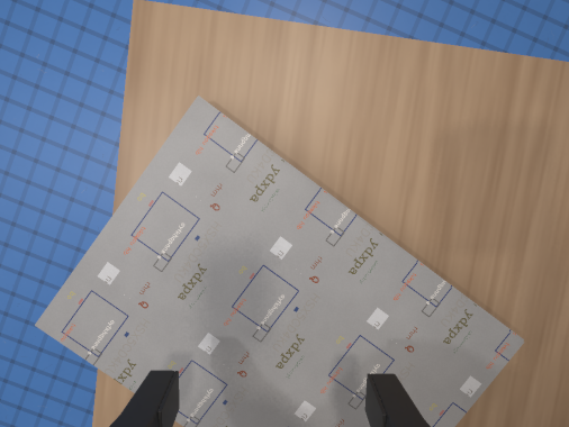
Q: What's the distance to the book at (270,310) from the camera position, in inches? Leave out the unit.
A: 8.0
Q: What's the camera's distance to the surface at (223,84), in inches? Leave out the unit.
A: 8.3
Q: In this picture, how far from the camera is the surface at (360,402), in inches? Leave out the unit.
A: 8.3
Q: From the viewpoint of this shot, is the surface at (557,416) under 5 inches away? (yes/no)
A: no
Q: If you measured straight from the book at (270,310) to the surface at (360,402) with a ruler, what would you get, in inches? Leave out the unit.
A: 2.6
